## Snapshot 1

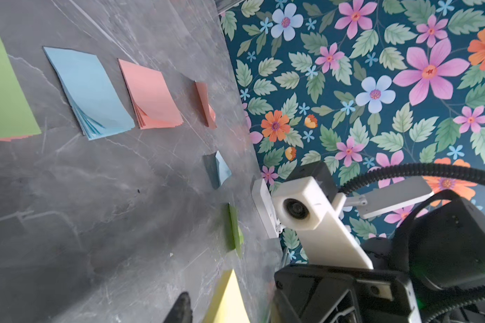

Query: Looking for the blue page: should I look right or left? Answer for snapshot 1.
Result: Left.
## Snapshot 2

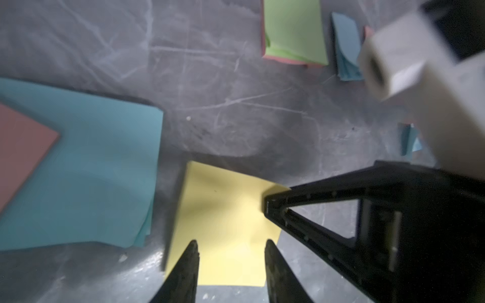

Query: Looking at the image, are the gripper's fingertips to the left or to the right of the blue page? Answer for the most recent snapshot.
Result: Right.
